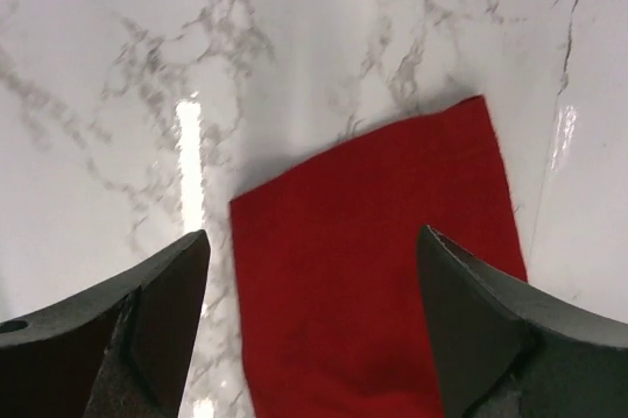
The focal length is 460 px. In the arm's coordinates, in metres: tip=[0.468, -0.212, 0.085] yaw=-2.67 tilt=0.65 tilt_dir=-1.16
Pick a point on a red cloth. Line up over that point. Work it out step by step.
Red cloth: at (338, 358)
Going straight down, the gripper lands at: (304, 195)
Offset right in the picture ≈ 0.017 m
Offset up in the picture ≈ -0.085 m
Picture right, in the arm's axes = (cos(yaw), sin(yaw)) = (cos(-2.67), sin(-2.67)) = (-0.891, -0.454)
Picture up, in the arm's axes = (-sin(yaw), cos(yaw)) = (0.454, -0.891)
Move = offset right × picture right + offset up × picture up = 0.017 × (-0.891, -0.454) + (-0.085) × (0.454, -0.891) = (-0.054, 0.068) m
New position = tip + move = (0.468, -0.212) + (-0.054, 0.068) = (0.414, -0.144) m
Length of the move = √((-0.054)² + 0.068²) = 0.087 m
Lined up already (within 0.02 m)? 0.087 ≥ 0.02, so no
